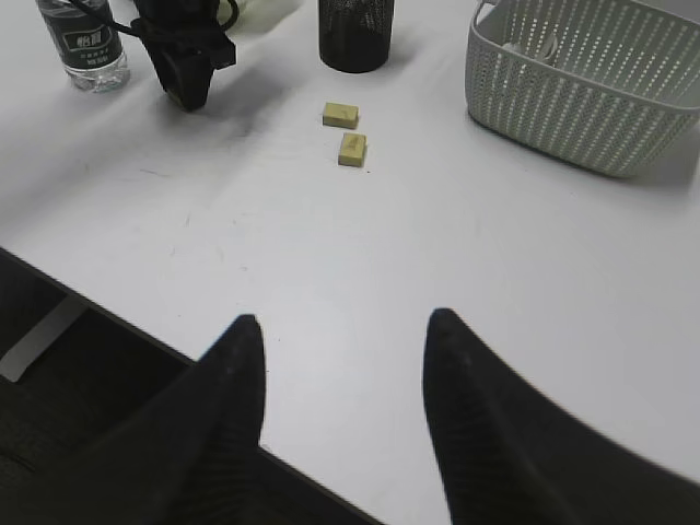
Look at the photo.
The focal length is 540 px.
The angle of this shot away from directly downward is 36°.
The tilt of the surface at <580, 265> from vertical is 90°.
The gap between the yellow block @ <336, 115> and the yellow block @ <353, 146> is 2.3 centimetres.
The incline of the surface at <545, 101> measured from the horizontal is 86°.
